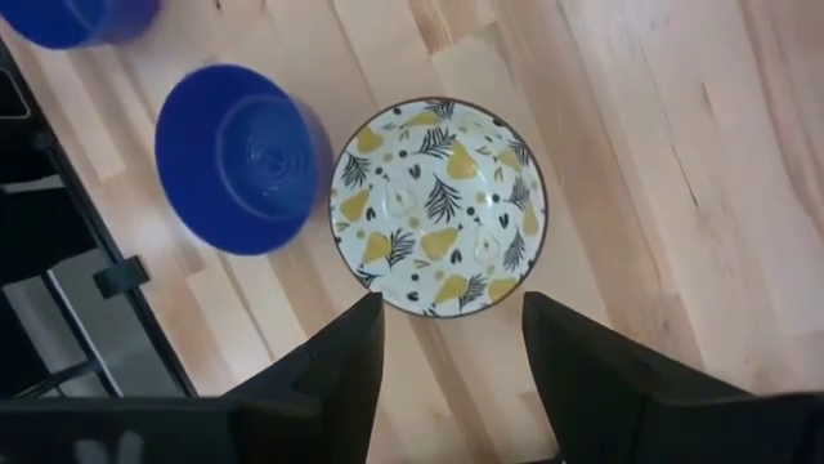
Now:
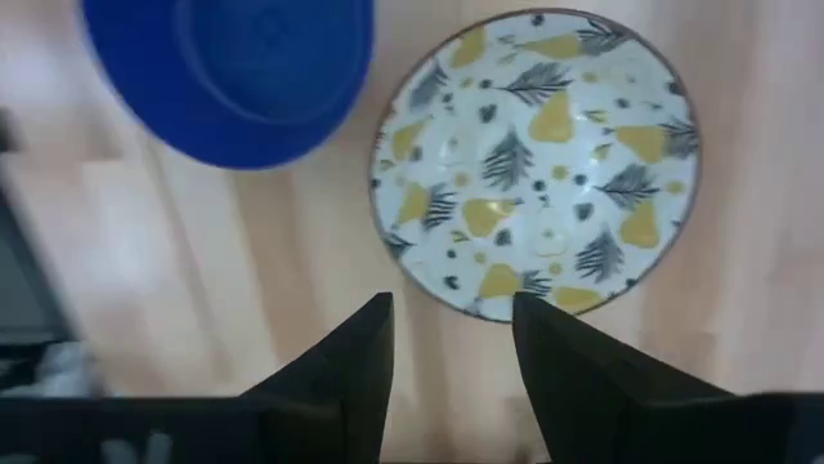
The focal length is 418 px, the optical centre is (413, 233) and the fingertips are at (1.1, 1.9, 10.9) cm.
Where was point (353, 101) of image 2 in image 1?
[315, 191]
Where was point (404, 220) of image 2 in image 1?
[370, 260]
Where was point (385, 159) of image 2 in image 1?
[340, 222]
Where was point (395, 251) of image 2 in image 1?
[365, 283]
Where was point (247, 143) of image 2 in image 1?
[268, 234]
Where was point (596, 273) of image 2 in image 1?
[513, 264]
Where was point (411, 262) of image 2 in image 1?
[378, 288]
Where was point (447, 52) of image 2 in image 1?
[352, 146]
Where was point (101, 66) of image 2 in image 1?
[174, 211]
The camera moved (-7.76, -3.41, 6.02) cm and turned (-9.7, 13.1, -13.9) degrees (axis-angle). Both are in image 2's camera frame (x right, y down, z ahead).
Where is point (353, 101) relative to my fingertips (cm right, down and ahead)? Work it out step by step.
Match in image 1: (315, 191)
Lens distortion: small
Without the rotation = (315, 191) rotated by (9.7, -13.1, 13.9) degrees = (225, 73)
Shift in x = 225 − 353 = -128 px
Pixels from centre = 225 − 413 = -188 px
Depth = (focal length × move right − pixels from centre × move ahead) / shift = (418 × (-7.76) − (-188) × 6.02) / (-128) = (-3243.68 − (-1131.76)) / (-128) = -2111.92 / (-128) = 16.5 cm
Right of the camera = (x − centre x) × depth / focal length = (353 − 413) × 16.5 / 418 = -2.4 cm
Down from the camera = (y − centre y) × depth / focal length = (101 − 233) × 16.5 / 418 = -5.2 cm
Offset = (right, down, depth) − fingertips = (-2.4, -5.2, 16.5) − (1.1, 1.9, 10.9) = (-3.5, -7.1, 5.6) cm
Would closing now pinch that exact spot? no
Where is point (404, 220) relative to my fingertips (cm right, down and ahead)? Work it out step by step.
Match in image 1: (370, 260)
Lens distortion: small
Without the rotation = (370, 260) rotated by (9.7, -13.1, 13.9) degrees = (273, 165)
Shift in x = 273 − 404 = -131 px
Pixels from centre = 273 − 413 = -140 px
Depth = (focal length × move right − pixels from centre × move ahead) / shift = (418 × (-7.76) − (-140) × 6.02) / (-131) = (-3243.68 − (-842.8)) / (-131) = -2400.88 / (-131) = 18.3 cm
Right of the camera = (x − centre x) × depth / focal length = (404 − 413) × 18.3 / 418 = -0.4 cm
Down from the camera = (y − centre y) × depth / focal length = (220 − 233) × 18.3 / 418 = -0.6 cm
Offset = (right, down, depth) − fingertips = (-0.4, -0.6, 18.3) − (1.1, 1.9, 10.9) = (-1.5, -2.5, 7.4) cm
Would closing now pinch that exact spot? no
